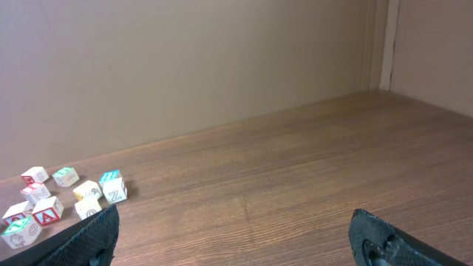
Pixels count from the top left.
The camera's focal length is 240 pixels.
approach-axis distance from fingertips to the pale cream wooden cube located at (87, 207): 22.1cm.
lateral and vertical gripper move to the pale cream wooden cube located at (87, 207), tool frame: 23.5cm to the left, 19.5cm down.
